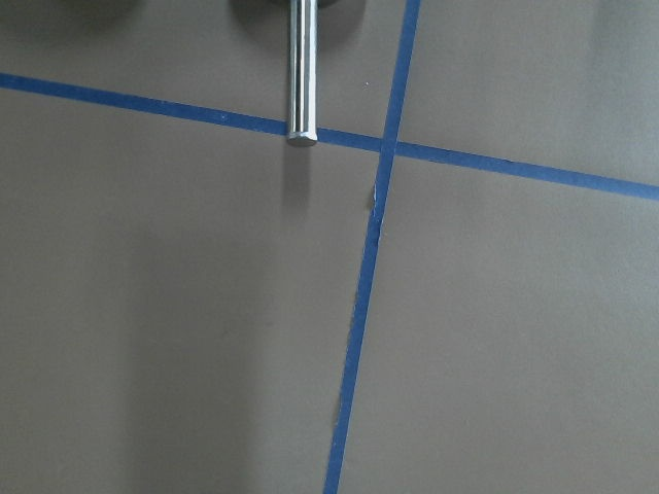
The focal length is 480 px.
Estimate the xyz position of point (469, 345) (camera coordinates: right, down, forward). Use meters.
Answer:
(0.098, 0.071, 0.337)

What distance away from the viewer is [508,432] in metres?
0.339

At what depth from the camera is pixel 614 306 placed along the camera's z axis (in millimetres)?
341

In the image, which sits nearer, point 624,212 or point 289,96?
point 289,96

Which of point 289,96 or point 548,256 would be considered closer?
point 289,96

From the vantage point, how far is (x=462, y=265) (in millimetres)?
337

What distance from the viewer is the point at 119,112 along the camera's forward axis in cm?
32.8

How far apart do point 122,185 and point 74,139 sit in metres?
0.045

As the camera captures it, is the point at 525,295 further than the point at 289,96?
Yes

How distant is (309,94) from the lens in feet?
0.910

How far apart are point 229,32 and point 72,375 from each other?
0.261 meters

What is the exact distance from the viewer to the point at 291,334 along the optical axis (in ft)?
1.092

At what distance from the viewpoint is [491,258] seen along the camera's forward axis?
0.337 m

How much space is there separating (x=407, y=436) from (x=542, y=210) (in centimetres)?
18.7

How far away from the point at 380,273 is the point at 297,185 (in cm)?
8.5

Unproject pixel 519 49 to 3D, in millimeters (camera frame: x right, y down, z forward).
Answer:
(134, -139, 337)

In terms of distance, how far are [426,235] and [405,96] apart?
9.9 cm

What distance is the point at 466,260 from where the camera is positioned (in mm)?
337

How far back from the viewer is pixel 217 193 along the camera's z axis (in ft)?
1.085

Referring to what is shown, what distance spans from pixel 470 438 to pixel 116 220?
29.1 cm

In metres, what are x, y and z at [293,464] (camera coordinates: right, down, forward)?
(-0.026, 0.154, 0.334)
